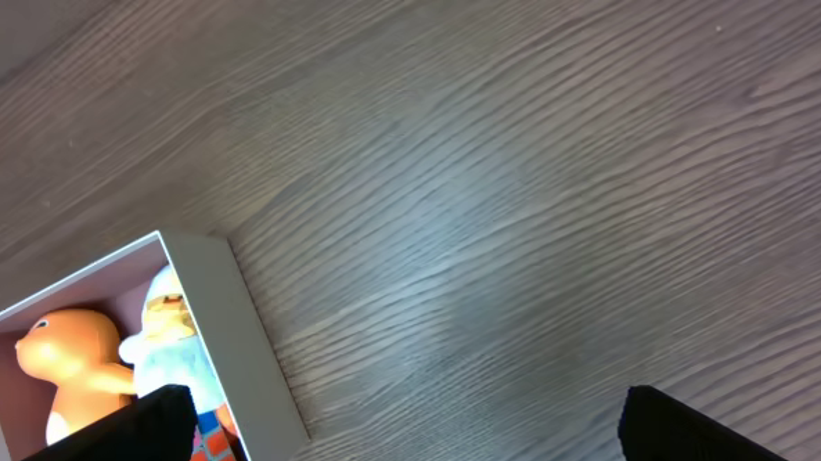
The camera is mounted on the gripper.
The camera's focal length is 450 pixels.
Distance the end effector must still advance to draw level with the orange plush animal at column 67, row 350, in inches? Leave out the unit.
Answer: 8.6
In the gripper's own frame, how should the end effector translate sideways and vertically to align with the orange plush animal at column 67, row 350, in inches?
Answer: left: 10.7, down: 6.1
